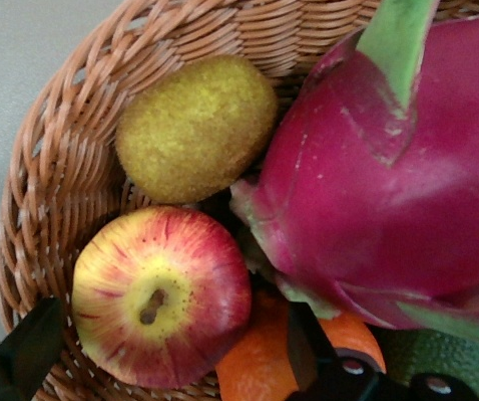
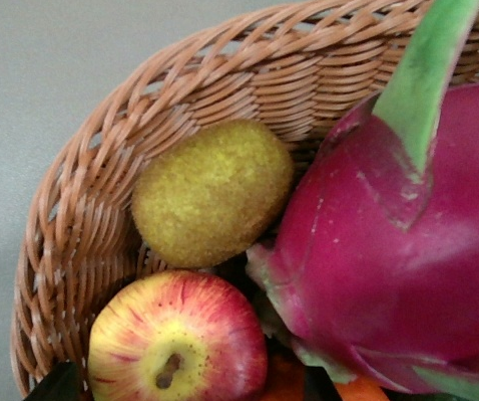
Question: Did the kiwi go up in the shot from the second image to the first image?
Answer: yes

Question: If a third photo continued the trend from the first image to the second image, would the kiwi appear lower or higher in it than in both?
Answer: lower

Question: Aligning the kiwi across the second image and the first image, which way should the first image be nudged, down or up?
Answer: down

